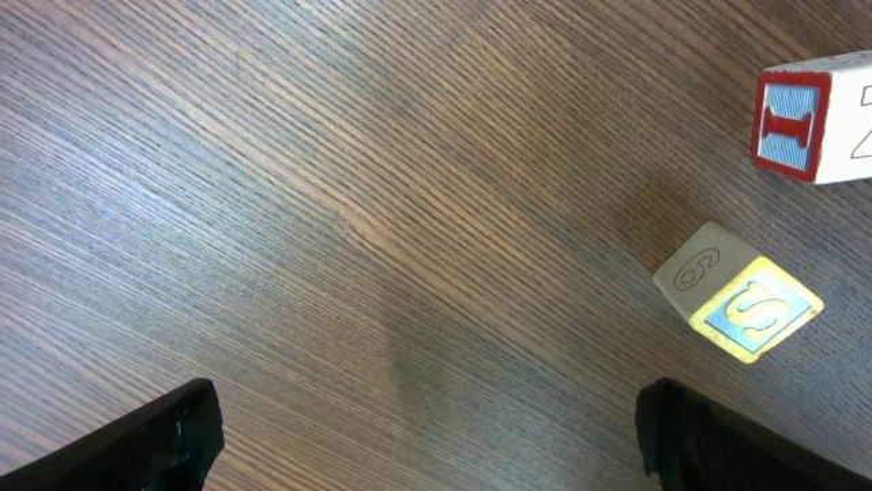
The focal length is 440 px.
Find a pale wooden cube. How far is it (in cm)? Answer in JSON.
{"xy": [743, 302], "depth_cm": 13.5}
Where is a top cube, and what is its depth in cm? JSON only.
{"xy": [812, 117], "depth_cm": 11.7}
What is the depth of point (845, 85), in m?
0.110
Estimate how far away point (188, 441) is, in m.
0.083
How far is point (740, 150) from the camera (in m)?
0.147
